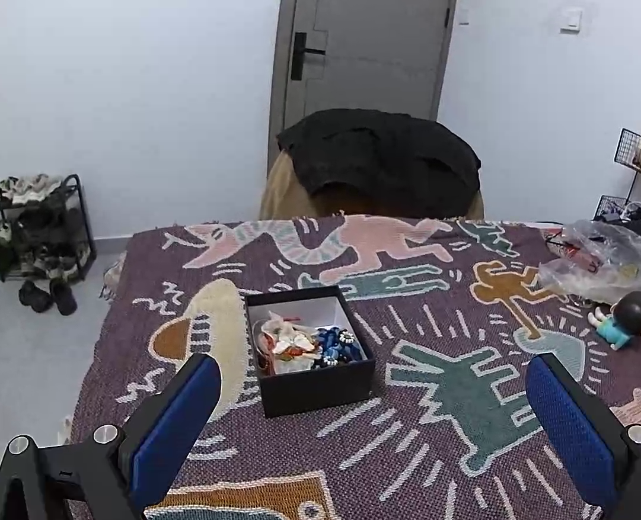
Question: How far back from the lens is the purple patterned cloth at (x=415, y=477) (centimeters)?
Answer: 26.6

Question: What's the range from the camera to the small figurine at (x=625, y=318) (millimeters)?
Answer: 364

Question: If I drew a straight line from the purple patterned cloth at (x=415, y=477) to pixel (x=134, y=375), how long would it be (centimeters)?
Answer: 29.3

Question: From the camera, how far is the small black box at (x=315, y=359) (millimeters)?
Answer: 337

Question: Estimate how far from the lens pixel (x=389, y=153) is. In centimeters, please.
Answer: 80.7

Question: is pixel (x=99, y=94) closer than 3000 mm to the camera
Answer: Yes

